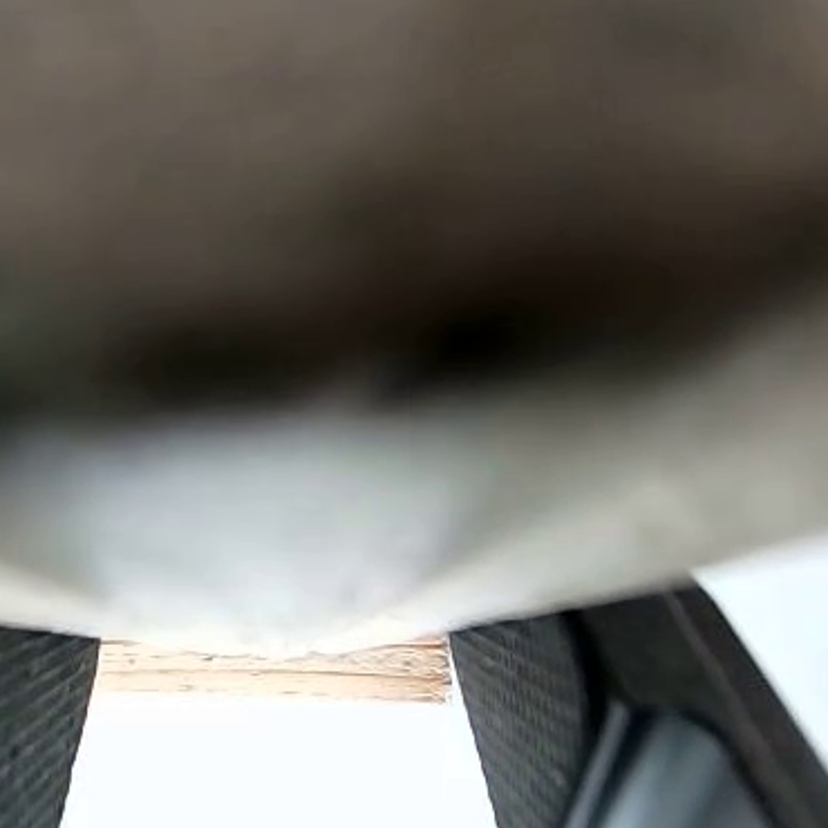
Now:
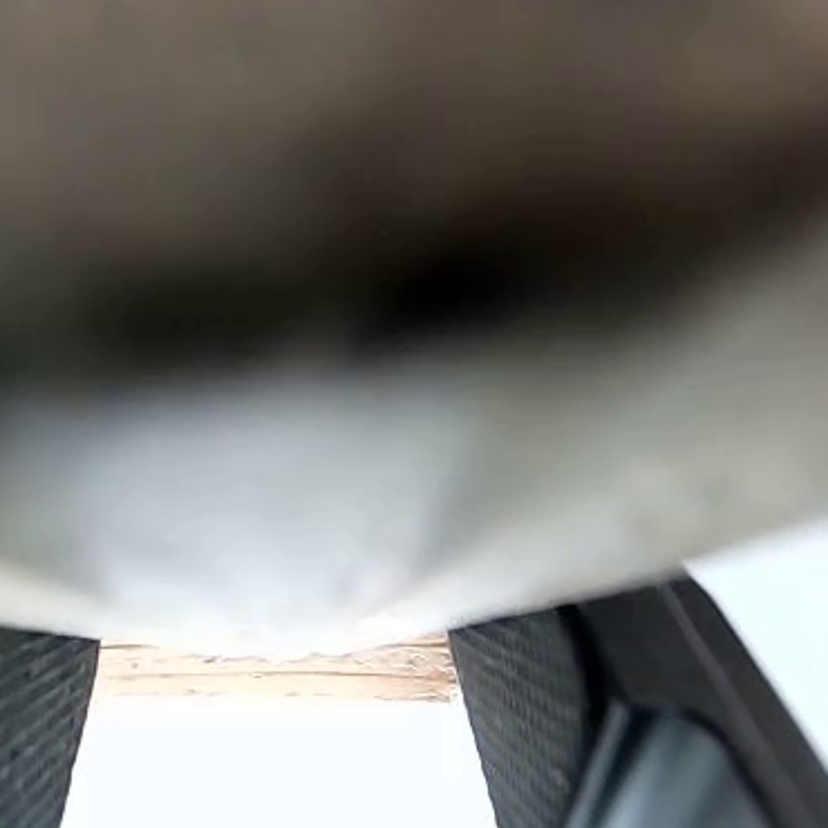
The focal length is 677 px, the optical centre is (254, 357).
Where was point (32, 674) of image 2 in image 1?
on the gripper
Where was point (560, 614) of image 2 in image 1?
on the gripper
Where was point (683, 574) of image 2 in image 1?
on the gripper
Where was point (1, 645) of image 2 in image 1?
on the gripper
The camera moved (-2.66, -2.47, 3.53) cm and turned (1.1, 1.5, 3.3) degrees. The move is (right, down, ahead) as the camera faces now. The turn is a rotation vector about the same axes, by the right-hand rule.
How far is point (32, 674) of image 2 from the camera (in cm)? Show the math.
Match in image 1: it moves with the camera, so can't triangulate
Depth: about 7.0 cm
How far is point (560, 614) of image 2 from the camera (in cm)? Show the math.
Match in image 1: it moves with the camera, so can't triangulate
Depth: about 6.2 cm
